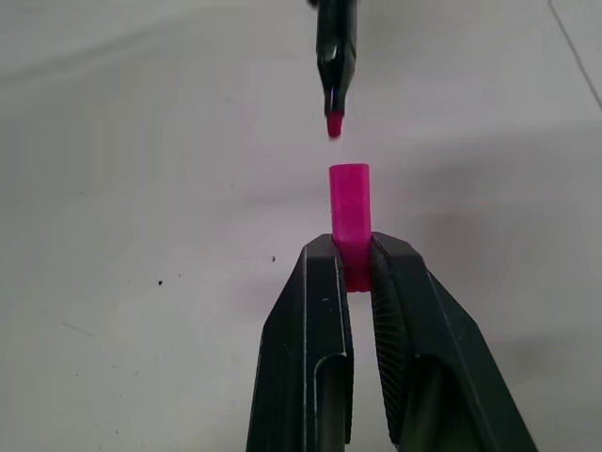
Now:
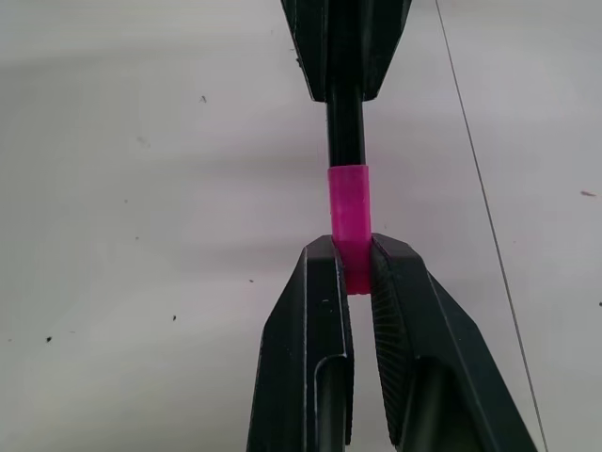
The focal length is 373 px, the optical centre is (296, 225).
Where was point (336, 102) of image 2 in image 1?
moved
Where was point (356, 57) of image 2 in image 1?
moved
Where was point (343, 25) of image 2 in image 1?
moved
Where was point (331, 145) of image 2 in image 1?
moved
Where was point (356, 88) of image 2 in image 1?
moved
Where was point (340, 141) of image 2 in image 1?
moved
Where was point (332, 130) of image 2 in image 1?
moved
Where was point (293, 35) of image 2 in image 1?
moved
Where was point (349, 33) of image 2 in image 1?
moved
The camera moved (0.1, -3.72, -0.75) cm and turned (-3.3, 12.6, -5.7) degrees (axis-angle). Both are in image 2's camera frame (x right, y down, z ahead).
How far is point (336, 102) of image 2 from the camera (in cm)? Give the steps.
In image 1: it moved, so can't triangulate
Depth ≈ 9.4 cm
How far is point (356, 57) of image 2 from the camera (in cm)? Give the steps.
In image 1: it moved, so can't triangulate
Depth ≈ 9.0 cm
